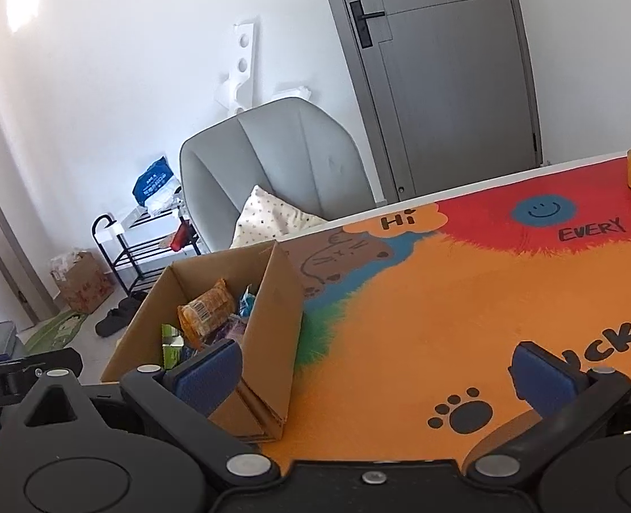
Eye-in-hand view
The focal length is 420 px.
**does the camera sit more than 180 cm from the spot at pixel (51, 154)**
yes

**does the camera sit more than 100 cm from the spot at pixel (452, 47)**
yes

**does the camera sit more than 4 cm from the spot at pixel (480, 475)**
yes

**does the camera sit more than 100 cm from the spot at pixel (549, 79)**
yes

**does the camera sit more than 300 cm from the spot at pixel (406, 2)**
no

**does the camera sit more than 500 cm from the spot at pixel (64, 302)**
no

